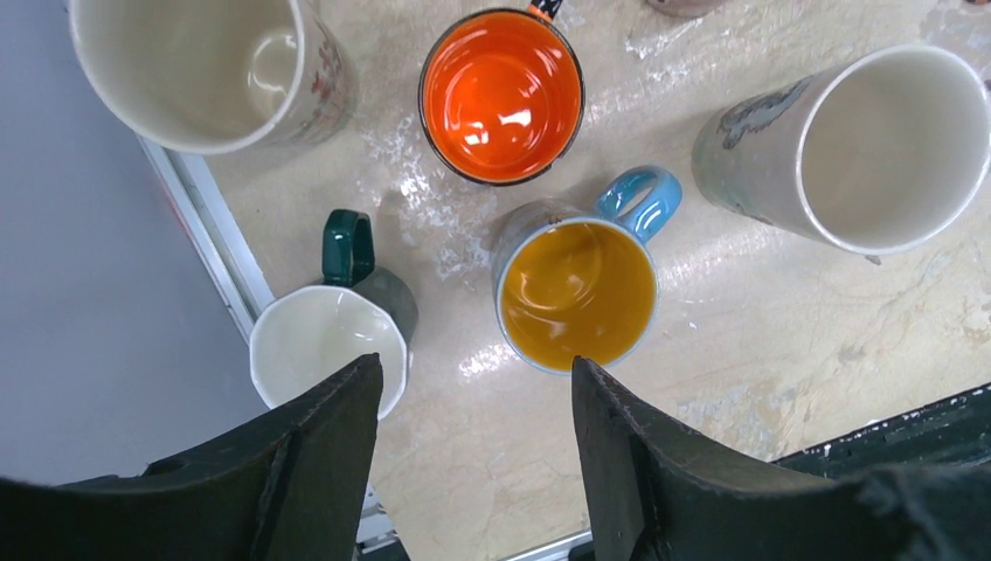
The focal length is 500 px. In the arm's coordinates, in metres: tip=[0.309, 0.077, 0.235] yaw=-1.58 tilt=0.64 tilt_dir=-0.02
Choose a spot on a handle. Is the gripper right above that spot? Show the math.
Handle: at (614, 201)
Spot straight below the gripper: (485, 257)
Offset right in the image ≈ 0.087 m
Offset up in the image ≈ 0.042 m
Image right, in the arm's axes = (cos(yaw), sin(yaw)) = (cos(-1.58), sin(-1.58)) = (-0.009, -1.000)
Image up, in the arm's axes = (-sin(yaw), cos(yaw)) = (1.000, -0.009)
Move = offset right * image right + offset up * image up = 0.087 * (-0.009, -1.000) + 0.042 * (1.000, -0.009) = (0.041, -0.087) m
New position = tip + move = (0.309, 0.077) + (0.041, -0.087) = (0.350, -0.010) m
Distance to move = sqrt(0.041^2 + (-0.087)^2) = 0.096 m
Lined up (within 0.02 m)? 0.096 >= 0.02, so no
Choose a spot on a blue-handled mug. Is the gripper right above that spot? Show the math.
Blue-handled mug: at (576, 285)
Spot straight below the gripper: (485, 257)
Offset right in the image ≈ 0.066 m
Offset up in the image ≈ -0.019 m
Image right, in the arm's axes = (cos(yaw), sin(yaw)) = (cos(-1.58), sin(-1.58)) = (-0.009, -1.000)
Image up, in the arm's axes = (-sin(yaw), cos(yaw)) = (1.000, -0.009)
Move = offset right * image right + offset up * image up = 0.066 * (-0.009, -1.000) + (-0.019) * (1.000, -0.009) = (-0.020, -0.066) m
New position = tip + move = (0.309, 0.077) + (-0.020, -0.066) = (0.289, 0.011) m
Distance to move = sqrt((-0.020)^2 + (-0.066)^2) = 0.069 m
Lined up (within 0.02 m)? 0.069 >= 0.02, so no
